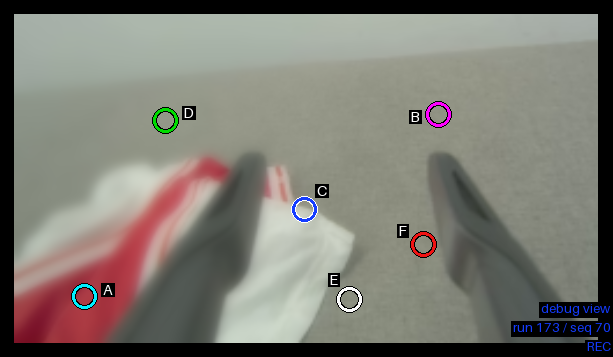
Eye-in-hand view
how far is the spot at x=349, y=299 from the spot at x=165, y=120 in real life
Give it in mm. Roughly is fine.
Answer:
281
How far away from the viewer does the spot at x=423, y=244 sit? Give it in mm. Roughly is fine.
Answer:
249
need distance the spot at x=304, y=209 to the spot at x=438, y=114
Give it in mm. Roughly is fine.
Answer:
166
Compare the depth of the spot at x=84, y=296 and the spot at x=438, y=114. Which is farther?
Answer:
spot at x=438, y=114
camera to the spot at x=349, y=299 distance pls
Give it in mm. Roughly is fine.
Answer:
237
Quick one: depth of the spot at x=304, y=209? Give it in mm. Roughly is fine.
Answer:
248
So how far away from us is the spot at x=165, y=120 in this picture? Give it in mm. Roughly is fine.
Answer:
426
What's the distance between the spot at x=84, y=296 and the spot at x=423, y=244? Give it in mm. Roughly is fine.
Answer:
192
